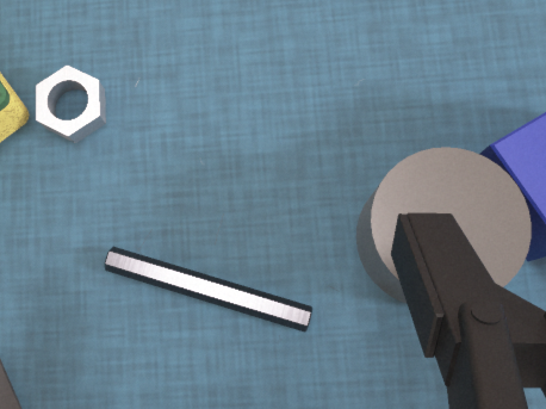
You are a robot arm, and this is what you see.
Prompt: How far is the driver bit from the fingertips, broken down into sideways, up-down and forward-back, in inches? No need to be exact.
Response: right by 0 in / down by 2 in / forward by 2 in

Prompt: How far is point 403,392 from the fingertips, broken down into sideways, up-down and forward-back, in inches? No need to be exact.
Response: right by 2 in / down by 3 in / forward by 1 in

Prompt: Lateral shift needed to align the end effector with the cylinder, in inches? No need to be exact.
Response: right by 3 in

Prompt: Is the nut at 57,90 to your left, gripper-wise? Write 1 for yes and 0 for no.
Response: 1

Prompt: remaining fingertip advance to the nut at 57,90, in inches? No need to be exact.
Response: 4 in

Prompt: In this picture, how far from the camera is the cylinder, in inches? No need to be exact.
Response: 8 in

